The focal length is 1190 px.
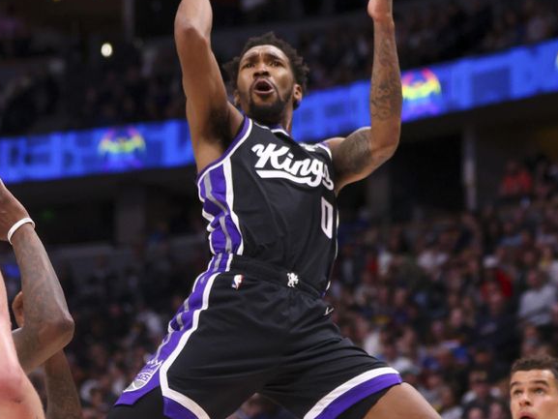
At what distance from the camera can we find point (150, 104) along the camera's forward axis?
938 inches

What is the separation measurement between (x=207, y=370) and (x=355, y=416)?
1.96ft

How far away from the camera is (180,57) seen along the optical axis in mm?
4627

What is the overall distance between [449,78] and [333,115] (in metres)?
2.23

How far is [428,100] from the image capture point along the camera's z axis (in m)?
20.5

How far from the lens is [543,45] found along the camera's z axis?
18.9 metres

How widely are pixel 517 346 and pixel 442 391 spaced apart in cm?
141

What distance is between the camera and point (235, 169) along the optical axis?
15.5ft

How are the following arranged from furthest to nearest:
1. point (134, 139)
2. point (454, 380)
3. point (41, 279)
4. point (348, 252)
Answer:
point (134, 139) > point (348, 252) > point (454, 380) > point (41, 279)

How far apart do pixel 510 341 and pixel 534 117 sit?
9.33m

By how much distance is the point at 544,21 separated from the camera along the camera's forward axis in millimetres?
19065

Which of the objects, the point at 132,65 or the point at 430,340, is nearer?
the point at 430,340

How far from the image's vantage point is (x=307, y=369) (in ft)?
14.9

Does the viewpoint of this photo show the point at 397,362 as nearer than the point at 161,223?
Yes

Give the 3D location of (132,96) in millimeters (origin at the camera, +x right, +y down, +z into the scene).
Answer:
(-3026, -2329, 24380)

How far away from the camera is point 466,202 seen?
71.1ft

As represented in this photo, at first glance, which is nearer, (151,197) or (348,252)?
(348,252)

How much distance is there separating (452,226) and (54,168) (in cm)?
1025

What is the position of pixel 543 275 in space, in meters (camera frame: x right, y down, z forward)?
(3.06, 0.76, 13.81)

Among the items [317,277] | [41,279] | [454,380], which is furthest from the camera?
[454,380]

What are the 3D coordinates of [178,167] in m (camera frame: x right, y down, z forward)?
(-2.01, -0.83, 23.69)

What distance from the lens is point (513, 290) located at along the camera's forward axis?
14079 millimetres

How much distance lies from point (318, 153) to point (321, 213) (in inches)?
14.4
